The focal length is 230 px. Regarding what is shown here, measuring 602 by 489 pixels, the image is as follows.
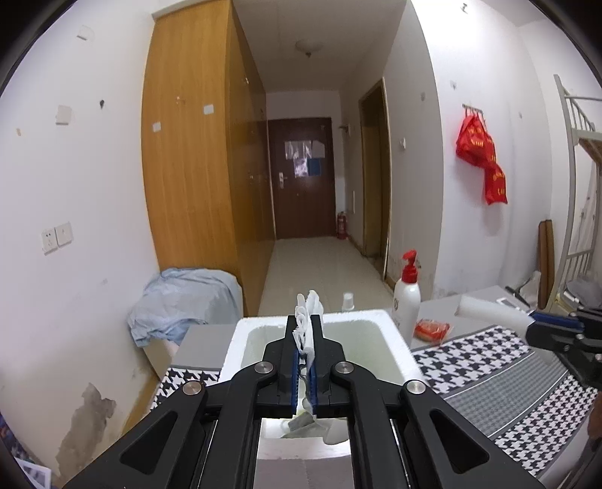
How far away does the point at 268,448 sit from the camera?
0.12 meters

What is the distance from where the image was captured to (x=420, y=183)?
4.662 feet

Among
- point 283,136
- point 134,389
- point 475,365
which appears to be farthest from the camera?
point 283,136

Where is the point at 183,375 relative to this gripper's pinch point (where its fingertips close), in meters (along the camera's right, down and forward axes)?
(-0.226, 0.182, 0.230)

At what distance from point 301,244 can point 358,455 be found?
3561mm

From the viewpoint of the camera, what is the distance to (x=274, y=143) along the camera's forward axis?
3366mm

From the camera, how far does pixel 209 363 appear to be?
39.8 centimetres

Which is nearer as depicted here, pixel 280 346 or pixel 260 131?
pixel 280 346

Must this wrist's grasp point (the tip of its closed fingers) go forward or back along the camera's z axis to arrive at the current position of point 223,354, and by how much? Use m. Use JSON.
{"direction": "forward", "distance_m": 0.295}

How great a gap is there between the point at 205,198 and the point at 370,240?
2163 mm

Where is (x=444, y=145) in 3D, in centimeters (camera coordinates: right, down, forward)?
(84.7, -69.6, 106.3)

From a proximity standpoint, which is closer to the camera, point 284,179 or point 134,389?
point 134,389

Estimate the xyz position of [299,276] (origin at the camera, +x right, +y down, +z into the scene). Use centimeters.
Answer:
(-4.0, 15.9, 253.5)

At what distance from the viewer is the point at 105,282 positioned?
32.19 inches

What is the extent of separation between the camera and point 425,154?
127.9 centimetres

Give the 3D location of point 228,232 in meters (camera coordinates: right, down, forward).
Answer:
(-0.437, -0.172, 1.314)

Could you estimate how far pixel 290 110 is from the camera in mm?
3179

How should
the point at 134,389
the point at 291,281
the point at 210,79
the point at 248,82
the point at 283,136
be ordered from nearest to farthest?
the point at 134,389 → the point at 210,79 → the point at 248,82 → the point at 291,281 → the point at 283,136

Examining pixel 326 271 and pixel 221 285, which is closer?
pixel 221 285

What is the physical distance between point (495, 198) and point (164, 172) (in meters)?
2.12

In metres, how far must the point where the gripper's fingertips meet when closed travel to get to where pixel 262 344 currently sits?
0.15

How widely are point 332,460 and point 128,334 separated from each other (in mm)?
1292

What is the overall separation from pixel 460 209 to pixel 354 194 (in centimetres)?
205.2

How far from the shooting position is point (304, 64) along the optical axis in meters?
2.09

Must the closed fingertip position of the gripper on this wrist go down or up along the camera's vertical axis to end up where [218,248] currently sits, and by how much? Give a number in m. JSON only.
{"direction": "up", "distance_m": 0.118}

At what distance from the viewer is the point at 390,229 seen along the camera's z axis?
2.07 meters

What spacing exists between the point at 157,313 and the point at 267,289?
1.34m
